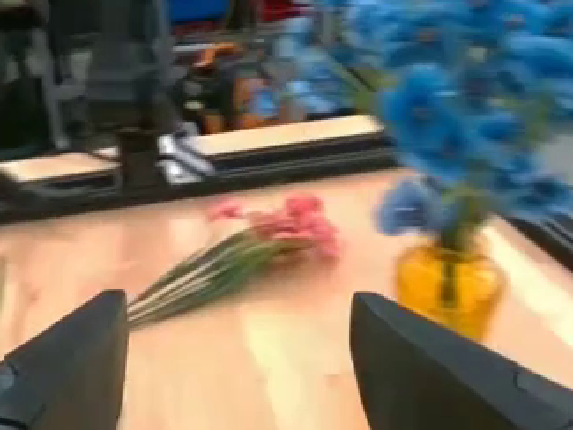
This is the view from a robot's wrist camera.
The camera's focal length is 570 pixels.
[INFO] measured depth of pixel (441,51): 301 millimeters.
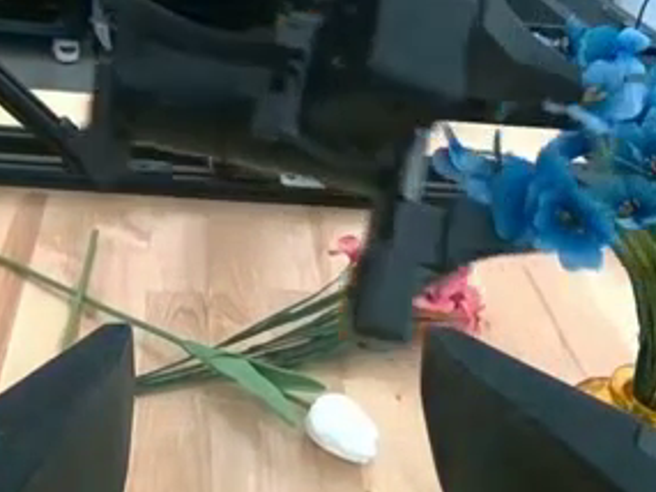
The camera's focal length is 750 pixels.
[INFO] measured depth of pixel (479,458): 91 millimeters.
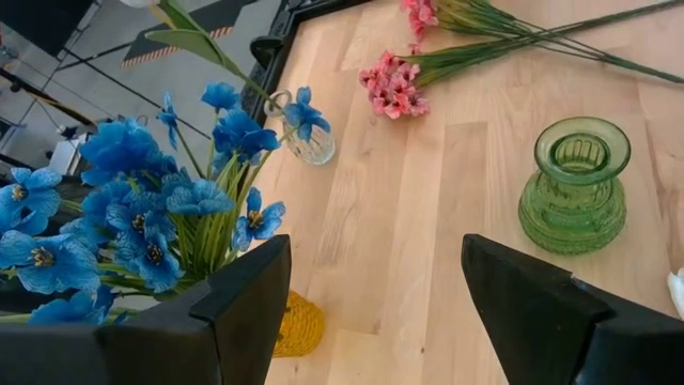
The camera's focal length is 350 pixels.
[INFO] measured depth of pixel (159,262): 176 millimeters.
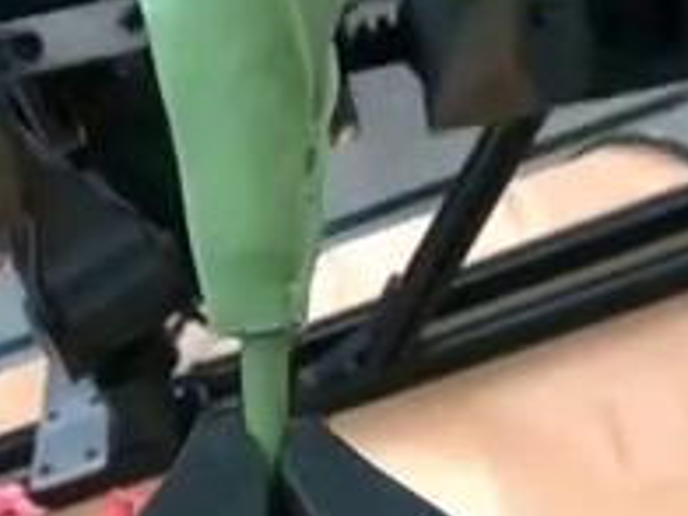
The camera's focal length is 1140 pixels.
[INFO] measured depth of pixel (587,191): 765 millimeters.
